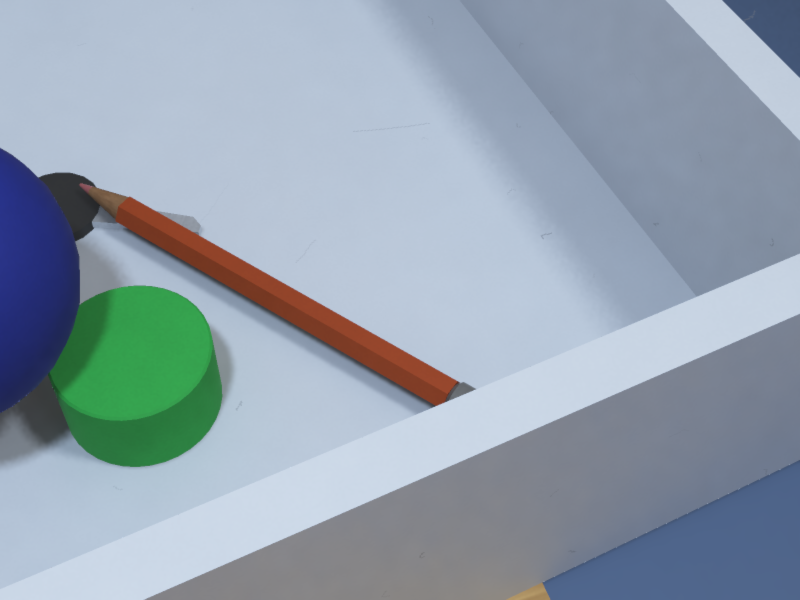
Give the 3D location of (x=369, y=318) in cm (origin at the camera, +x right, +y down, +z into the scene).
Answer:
(-0.8, 0.5, 32.6)

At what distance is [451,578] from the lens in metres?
0.256

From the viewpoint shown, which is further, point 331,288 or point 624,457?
point 331,288

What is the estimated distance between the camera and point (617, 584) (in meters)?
0.285

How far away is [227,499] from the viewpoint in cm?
21.3

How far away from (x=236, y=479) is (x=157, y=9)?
0.580ft

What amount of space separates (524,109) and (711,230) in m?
0.084

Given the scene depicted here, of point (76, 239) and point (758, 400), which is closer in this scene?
point (758, 400)

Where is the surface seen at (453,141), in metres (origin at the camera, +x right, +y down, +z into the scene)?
(0.016, -0.047, 0.365)

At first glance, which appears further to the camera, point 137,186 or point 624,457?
point 137,186

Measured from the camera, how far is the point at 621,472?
256 mm

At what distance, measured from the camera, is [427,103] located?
375 millimetres

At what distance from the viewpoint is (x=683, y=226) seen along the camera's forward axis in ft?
1.062

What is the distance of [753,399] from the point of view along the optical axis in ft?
0.852

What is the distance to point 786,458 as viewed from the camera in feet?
0.979

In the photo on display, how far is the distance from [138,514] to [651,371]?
130 mm

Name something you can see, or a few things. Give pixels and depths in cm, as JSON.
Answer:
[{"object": "pencil", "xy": [281, 299], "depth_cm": 31.6}]

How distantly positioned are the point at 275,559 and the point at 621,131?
17.4 centimetres
